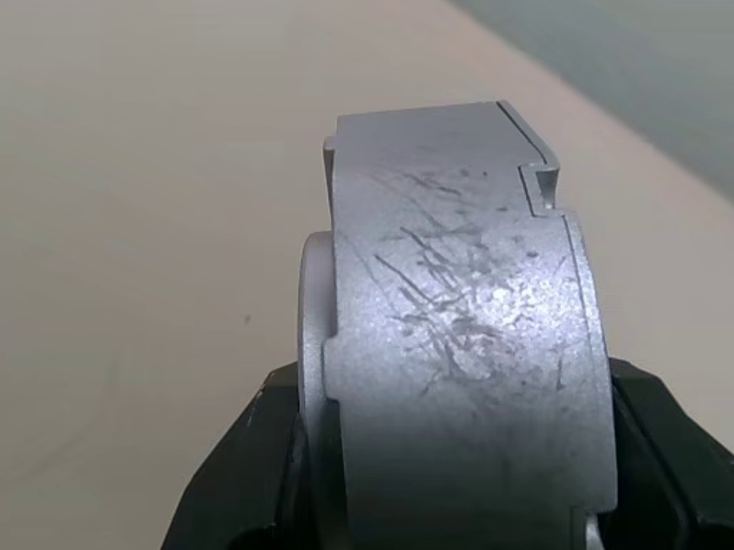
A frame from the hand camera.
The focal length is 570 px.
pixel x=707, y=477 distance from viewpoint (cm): 6.2
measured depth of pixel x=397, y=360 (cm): 6.8
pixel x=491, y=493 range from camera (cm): 6.3
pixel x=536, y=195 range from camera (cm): 8.1
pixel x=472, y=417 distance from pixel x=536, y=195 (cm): 3.5
